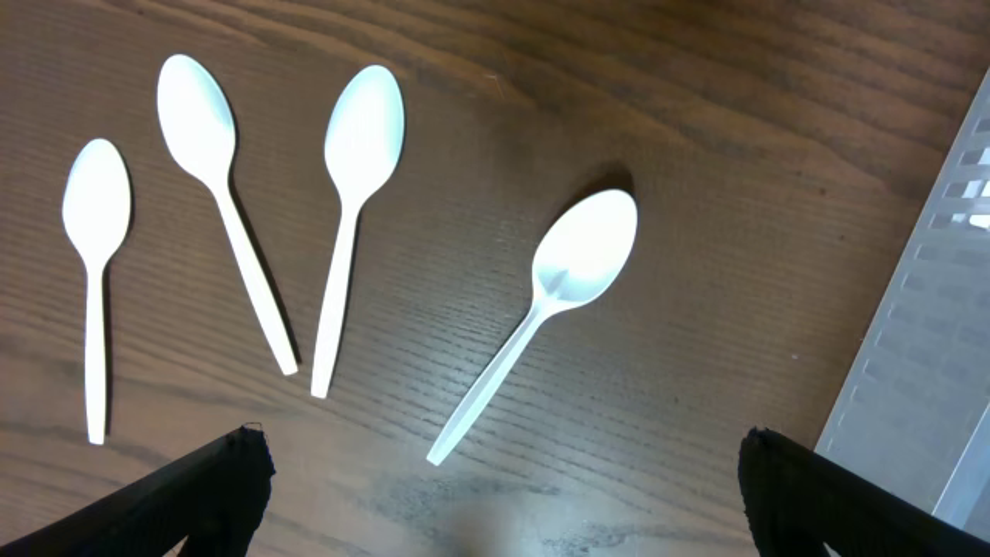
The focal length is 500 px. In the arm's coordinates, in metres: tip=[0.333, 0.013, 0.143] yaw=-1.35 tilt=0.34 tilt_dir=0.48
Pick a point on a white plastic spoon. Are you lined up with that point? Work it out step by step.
White plastic spoon: pixel (585, 246)
Spot straight below the gripper: (525, 308)
Offset right in the picture ≈ 0.027 m
Offset up in the picture ≈ 0.031 m
Picture right, in the arm's axes = (cos(yaw), sin(yaw)) = (cos(-1.35), sin(-1.35)) = (0.219, -0.976)
Picture up, in the arm's axes = (-sin(yaw), cos(yaw)) = (0.976, 0.219)
Move = offset right × picture right + offset up × picture up = 0.027 × (0.219, -0.976) + 0.031 × (0.976, 0.219) = (0.036, -0.020) m
Goal = tip + move = (0.333, 0.013) + (0.036, -0.020) = (0.369, -0.007) m
Length of the move = √(0.036² + (-0.020)²) = 0.041 m
Lined up (within 0.02 m)? 0.041 ≥ 0.02, so no
